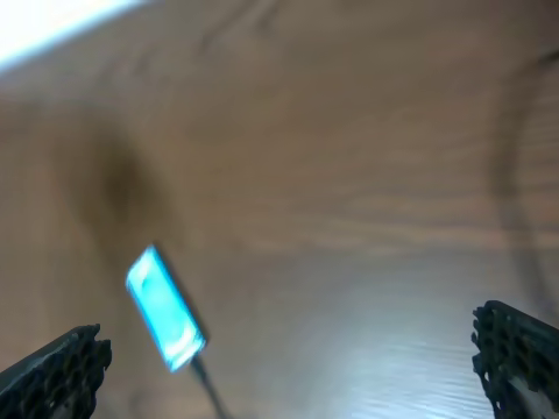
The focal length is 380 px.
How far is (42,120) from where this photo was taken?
64.2 centimetres

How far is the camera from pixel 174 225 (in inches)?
18.73

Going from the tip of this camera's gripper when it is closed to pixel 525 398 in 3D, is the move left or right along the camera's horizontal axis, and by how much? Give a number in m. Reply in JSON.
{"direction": "right", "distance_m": 0.053}

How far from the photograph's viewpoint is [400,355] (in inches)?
13.15

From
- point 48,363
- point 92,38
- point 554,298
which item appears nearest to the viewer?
point 48,363

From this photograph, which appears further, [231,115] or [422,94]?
[231,115]

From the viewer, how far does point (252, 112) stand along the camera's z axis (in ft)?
1.381

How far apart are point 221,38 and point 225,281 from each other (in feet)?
0.937

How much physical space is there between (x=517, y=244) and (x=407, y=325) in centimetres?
11.1

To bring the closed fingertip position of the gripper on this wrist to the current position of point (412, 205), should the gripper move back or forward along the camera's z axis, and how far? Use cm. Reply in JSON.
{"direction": "forward", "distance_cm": 23.7}

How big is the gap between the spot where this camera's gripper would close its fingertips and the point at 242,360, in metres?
0.350

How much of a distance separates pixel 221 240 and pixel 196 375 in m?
0.167

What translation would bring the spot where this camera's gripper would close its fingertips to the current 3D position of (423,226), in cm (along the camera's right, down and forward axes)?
(12.6, -2.0, 23.3)

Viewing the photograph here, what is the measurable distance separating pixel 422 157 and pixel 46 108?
0.621 meters

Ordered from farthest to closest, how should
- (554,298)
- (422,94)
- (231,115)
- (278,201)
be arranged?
(231,115), (278,201), (422,94), (554,298)

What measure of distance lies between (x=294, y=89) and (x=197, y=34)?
0.542 ft

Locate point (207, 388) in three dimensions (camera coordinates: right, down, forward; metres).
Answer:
(-0.084, 0.209, 0.440)

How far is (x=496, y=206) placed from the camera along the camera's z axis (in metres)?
0.300

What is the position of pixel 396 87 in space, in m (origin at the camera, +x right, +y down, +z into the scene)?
(0.106, -0.110, 0.342)

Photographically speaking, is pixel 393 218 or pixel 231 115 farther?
pixel 231 115

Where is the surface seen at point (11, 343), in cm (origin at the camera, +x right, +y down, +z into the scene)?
(-48.7, 24.4, 67.2)

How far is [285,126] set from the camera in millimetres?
399

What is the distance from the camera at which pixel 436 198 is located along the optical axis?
32.3 cm

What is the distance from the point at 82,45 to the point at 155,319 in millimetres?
443

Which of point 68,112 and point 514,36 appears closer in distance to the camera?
point 514,36

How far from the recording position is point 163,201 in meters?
0.487

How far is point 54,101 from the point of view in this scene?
62.4 cm
